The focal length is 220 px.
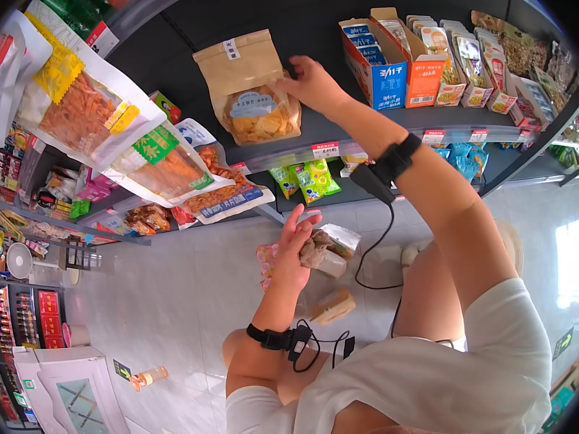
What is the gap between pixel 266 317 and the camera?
35.7 cm

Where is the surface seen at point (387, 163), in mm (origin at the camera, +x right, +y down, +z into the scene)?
(125, -69, 259)

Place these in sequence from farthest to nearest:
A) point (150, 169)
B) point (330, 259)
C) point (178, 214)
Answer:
point (178, 214) > point (330, 259) > point (150, 169)

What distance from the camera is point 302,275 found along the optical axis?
386 mm

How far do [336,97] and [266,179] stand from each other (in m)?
0.587

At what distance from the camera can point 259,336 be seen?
1.135 feet

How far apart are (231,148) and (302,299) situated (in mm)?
659

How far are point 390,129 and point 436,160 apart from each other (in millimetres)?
71

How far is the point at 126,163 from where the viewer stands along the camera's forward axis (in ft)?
0.857

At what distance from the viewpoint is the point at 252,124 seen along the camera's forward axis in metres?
0.384

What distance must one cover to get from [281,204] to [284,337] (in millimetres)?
568

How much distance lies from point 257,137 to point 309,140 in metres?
0.103

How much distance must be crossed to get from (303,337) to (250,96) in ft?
1.436

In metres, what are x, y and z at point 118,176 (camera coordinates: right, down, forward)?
(-0.280, -0.071, 0.282)

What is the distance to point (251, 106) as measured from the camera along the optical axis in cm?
35.0

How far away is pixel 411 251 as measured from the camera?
0.738m

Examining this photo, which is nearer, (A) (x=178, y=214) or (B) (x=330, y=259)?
(B) (x=330, y=259)

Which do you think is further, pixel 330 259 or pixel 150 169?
pixel 330 259

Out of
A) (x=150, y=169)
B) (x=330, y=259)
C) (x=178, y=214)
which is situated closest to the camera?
(x=150, y=169)

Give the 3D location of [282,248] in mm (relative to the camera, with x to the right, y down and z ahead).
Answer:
(-13, 55, 385)

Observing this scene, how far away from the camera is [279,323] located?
1.174ft

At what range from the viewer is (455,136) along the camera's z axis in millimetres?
337
